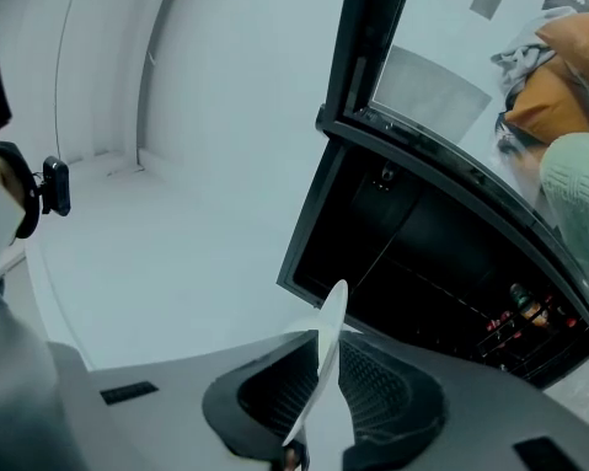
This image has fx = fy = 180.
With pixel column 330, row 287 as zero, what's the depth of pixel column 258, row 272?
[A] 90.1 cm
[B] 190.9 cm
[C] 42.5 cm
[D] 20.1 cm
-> C
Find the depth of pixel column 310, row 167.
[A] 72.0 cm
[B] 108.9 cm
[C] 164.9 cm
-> A
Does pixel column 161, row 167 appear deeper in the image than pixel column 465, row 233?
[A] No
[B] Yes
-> B
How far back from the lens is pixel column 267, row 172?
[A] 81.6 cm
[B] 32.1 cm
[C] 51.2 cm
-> A
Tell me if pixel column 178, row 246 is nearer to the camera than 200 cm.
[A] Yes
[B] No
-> A
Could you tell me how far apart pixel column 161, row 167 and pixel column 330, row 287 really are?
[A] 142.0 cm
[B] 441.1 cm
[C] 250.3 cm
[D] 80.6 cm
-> A
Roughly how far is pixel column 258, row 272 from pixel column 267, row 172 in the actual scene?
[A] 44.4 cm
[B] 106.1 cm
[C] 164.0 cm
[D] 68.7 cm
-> A
